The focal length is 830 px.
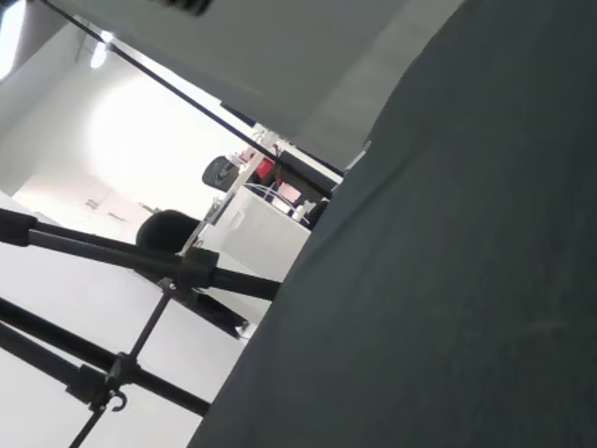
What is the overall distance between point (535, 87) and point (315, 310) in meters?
0.220

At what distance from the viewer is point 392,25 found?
1.847 m

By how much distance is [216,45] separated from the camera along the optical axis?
2.071 metres

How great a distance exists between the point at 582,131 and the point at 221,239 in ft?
7.672

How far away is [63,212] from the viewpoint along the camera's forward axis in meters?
7.591

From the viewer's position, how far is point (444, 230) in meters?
0.388

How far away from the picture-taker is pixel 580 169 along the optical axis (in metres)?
0.283

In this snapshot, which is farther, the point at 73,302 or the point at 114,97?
the point at 114,97

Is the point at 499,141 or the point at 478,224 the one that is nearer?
the point at 478,224

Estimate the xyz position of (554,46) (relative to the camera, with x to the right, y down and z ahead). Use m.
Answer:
(0.131, -0.091, 0.415)

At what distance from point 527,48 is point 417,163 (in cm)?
11.2

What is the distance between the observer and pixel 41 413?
1.996 metres

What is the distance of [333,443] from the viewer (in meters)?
0.343

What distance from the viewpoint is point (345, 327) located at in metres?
0.444

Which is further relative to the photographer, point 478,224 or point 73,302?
point 73,302

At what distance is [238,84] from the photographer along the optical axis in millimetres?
2166

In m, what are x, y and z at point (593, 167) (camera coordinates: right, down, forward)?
(0.099, -0.019, 0.272)

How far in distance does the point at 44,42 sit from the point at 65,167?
1113mm

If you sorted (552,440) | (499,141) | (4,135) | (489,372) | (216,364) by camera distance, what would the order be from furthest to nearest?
(4,135) > (216,364) > (499,141) > (489,372) > (552,440)

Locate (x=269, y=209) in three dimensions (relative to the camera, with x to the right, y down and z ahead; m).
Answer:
(-0.094, -0.046, 2.669)

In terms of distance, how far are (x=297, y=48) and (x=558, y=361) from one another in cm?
183.9

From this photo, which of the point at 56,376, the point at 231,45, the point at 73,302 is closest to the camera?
the point at 56,376

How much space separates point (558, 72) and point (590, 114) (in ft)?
0.263
